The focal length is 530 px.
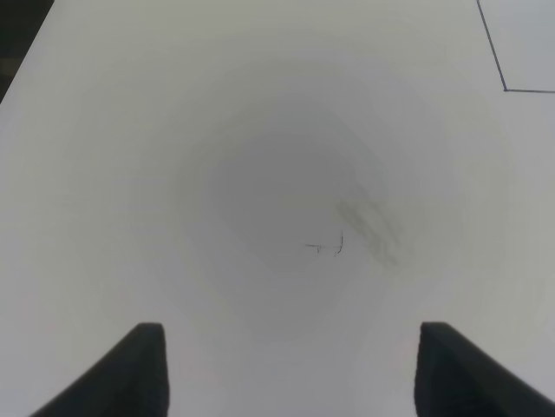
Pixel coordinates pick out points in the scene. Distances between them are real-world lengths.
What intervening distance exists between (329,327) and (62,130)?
29.0cm

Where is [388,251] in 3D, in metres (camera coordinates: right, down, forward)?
(0.083, 0.034, 0.395)

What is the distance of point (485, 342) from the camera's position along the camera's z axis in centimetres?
35.6

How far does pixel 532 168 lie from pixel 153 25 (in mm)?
386

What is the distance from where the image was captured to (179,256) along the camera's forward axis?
0.395 meters

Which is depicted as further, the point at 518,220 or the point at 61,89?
the point at 61,89

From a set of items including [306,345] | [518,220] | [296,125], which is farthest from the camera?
[296,125]

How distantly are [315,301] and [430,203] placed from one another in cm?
12.5

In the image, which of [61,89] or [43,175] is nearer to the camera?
[43,175]

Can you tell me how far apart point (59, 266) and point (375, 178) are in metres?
0.254

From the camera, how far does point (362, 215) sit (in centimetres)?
41.3

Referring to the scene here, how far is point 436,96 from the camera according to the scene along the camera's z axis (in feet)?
1.580

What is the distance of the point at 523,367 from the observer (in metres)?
0.345

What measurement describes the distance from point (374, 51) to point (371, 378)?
12.46 inches

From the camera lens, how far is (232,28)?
0.543 m

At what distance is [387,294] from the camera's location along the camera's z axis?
376mm

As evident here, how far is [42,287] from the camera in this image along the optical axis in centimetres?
38.4

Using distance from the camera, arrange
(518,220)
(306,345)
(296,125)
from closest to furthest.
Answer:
(306,345)
(518,220)
(296,125)

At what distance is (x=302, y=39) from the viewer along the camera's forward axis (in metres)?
0.530

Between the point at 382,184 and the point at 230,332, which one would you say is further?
the point at 382,184

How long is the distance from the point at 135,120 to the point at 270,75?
132 mm

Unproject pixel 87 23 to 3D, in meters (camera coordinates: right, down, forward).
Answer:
(-0.196, -0.188, 0.551)

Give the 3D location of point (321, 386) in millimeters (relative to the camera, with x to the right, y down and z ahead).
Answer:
(29, 116, 341)
